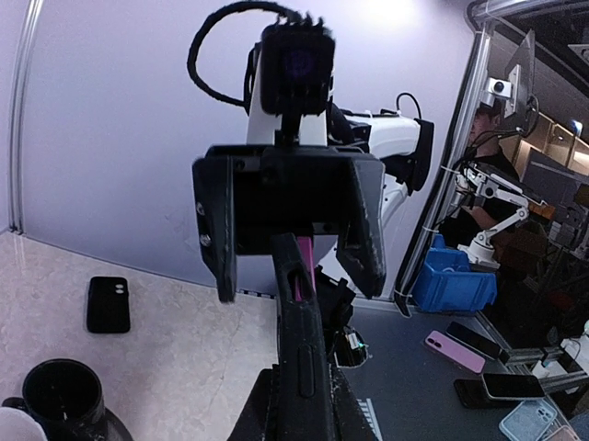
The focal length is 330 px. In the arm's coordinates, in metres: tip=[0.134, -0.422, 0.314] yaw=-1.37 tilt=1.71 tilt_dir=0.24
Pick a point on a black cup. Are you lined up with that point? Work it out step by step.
Black cup: pixel (62, 399)
Where the gripper would land if lowered vertically: (299, 381)
Offset right in the image ≈ -0.218 m
Offset up in the image ≈ 0.116 m (as if seen from straight overhead; perspective puts the point's pixel below the landing spot)
Image right, in the arm's axes = (cos(yaw), sin(yaw)) = (cos(-1.37), sin(-1.37)) = (0.199, -0.980)
Image up, in the arm's axes = (-sin(yaw), cos(yaw)) = (0.980, 0.199)
Move = offset right × image right + offset up × image up = -0.218 × (0.199, -0.980) + 0.116 × (0.980, 0.199) = (0.070, 0.237) m
New position = tip + move = (0.134, -0.422) + (0.070, 0.237) = (0.204, -0.185) m
Distance to move = √(0.070² + 0.237²) = 0.247 m
Lined up (within 0.02 m)? 0.247 ≥ 0.02, so no
